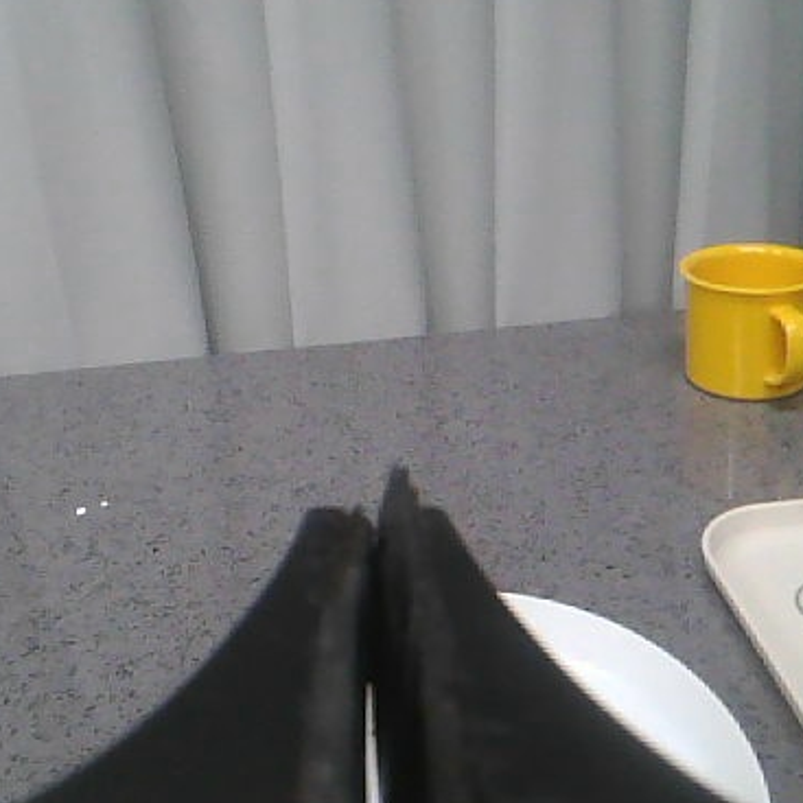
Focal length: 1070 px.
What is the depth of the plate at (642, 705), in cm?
38.6
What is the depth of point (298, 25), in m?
0.638
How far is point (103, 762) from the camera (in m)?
0.065
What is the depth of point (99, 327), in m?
0.701
